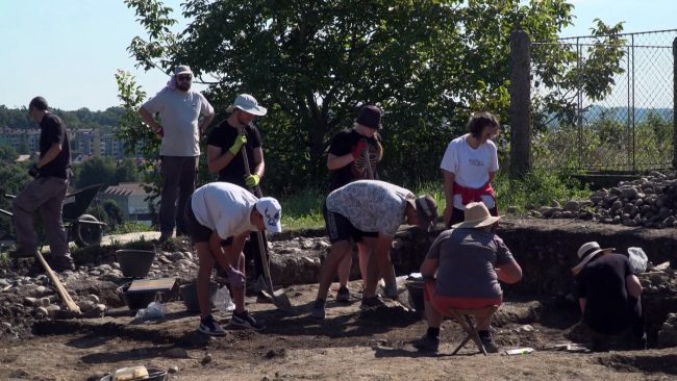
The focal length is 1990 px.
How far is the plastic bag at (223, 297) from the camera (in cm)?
1728.6
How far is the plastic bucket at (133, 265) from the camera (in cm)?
1929.9
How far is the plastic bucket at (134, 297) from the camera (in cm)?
1765.3
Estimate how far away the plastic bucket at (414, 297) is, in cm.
1710.6
